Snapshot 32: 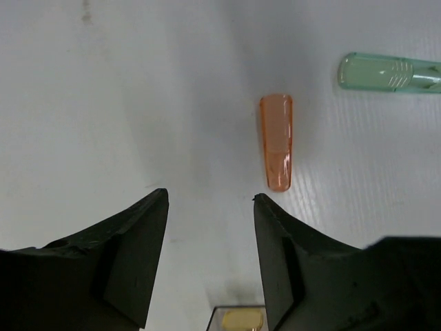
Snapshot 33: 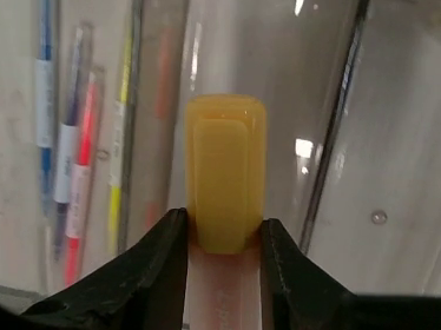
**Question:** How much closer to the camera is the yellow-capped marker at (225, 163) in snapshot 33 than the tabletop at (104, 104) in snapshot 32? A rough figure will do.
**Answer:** 132 millimeters

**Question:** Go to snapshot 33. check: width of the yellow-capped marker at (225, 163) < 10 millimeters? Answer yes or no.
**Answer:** no

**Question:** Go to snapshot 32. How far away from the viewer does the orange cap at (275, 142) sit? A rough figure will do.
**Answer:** 231 millimeters

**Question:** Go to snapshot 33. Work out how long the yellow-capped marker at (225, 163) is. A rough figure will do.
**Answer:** 49 millimeters

